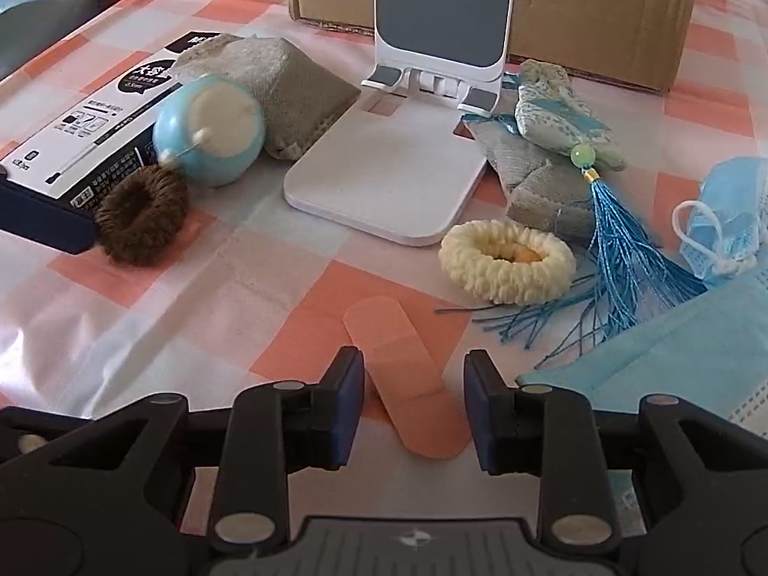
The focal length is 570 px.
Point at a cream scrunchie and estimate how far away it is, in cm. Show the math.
Location: (504, 274)
Endpoints: (441, 244), (571, 281)
Size in pixels = √((571 − 441)² + (281 − 244)²) = 135 px
Physical size ≈ 4.7 cm
Depth = focal length × physical size ÷ size in pixels = 570 × 4.7 ÷ 135 = 19.8 cm
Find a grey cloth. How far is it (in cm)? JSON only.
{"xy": [301, 99], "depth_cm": 25.6}
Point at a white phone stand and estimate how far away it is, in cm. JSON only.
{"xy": [394, 171], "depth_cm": 23.9}
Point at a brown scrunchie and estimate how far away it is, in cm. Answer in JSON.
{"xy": [143, 213], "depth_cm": 20.9}
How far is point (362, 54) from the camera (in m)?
0.33
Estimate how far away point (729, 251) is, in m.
0.17
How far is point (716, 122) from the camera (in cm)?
28.5
